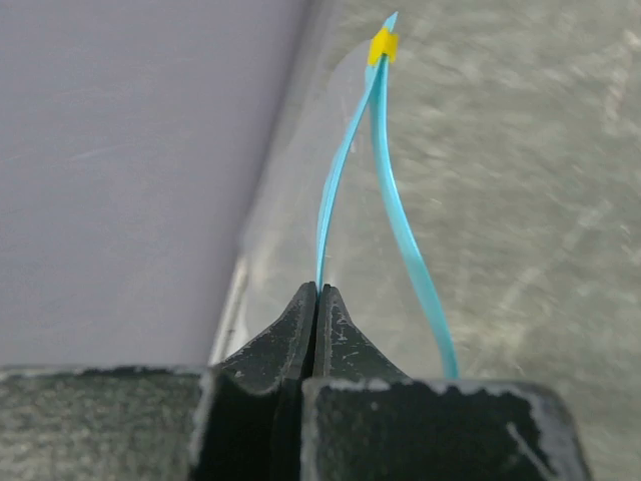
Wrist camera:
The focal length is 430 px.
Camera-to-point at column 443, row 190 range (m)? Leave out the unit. 0.382
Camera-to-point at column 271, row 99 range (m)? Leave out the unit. 0.506
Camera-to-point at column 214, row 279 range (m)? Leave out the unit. 0.472
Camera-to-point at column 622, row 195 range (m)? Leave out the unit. 0.320
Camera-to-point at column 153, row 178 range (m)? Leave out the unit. 0.385
